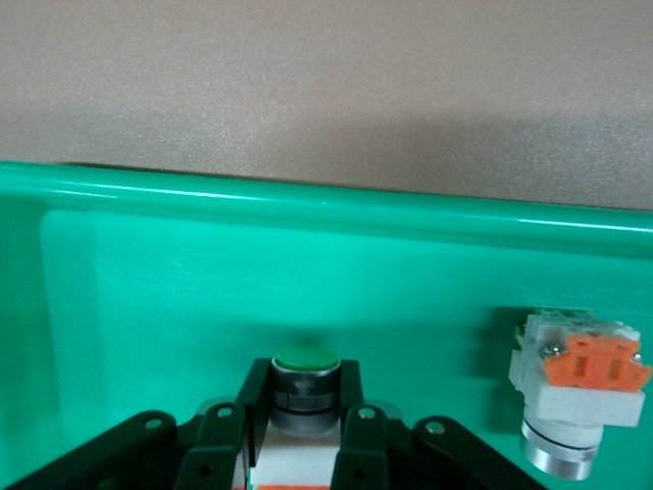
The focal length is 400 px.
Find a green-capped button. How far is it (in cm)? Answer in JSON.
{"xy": [307, 359], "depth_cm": 15.4}
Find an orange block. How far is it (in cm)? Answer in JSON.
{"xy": [597, 362], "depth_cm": 14.3}
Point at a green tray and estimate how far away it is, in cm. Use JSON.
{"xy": [148, 285], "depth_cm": 17.9}
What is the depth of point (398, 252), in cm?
16.8
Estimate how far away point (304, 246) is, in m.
0.170
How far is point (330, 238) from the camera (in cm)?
16.9
